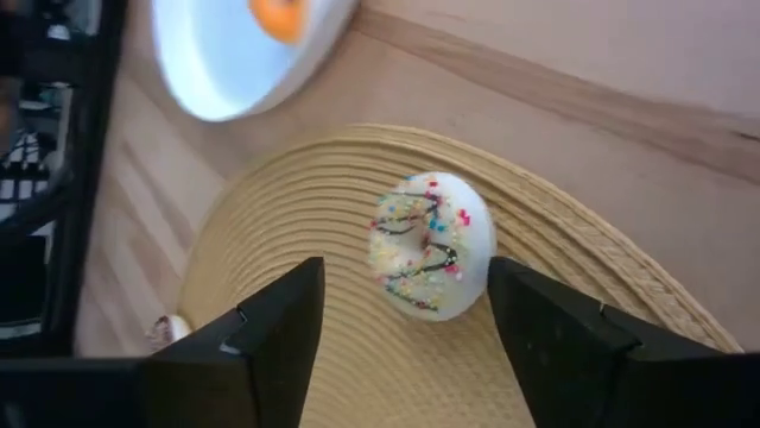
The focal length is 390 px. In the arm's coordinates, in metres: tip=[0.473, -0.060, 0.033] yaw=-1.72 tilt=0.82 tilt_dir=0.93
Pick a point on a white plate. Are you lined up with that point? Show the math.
White plate: at (233, 71)
Spot straight below the gripper: (438, 273)
Offset right in the picture ≈ -0.159 m
Offset up in the picture ≈ 0.103 m
Picture right, in the arm's axes = (cos(yaw), sin(yaw)) = (cos(-1.72), sin(-1.72)) = (-0.149, -0.989)
Picture up, in the arm's axes = (-sin(yaw), cos(yaw)) = (0.989, -0.149)
Move = offset right × picture right + offset up × picture up = -0.159 × (-0.149, -0.989) + 0.103 × (0.989, -0.149) = (0.126, 0.142) m
Target = tip + move = (0.473, -0.060) + (0.126, 0.142) = (0.599, 0.082) m
Distance to move = √(0.126² + 0.142²) = 0.190 m
Lined up (within 0.02 m)? 0.190 ≥ 0.02, so no
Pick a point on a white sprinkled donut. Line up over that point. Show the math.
White sprinkled donut: at (431, 233)
Spot straight below the gripper: (438, 273)
Offset right in the picture ≈ -0.003 m
Offset up in the picture ≈ 0.012 m
Picture right, in the arm's axes = (cos(yaw), sin(yaw)) = (cos(-1.72), sin(-1.72)) = (-0.149, -0.989)
Picture up, in the arm's axes = (-sin(yaw), cos(yaw)) = (0.989, -0.149)
Move = offset right × picture right + offset up × picture up = -0.003 × (-0.149, -0.989) + 0.012 × (0.989, -0.149) = (0.012, 0.001) m
Target = tip + move = (0.473, -0.060) + (0.012, 0.001) = (0.485, -0.059) m
Distance to move = √(0.012² + 0.001²) = 0.012 m
Lined up before the move (within 0.02 m)? 0.012 < 0.02, so yes
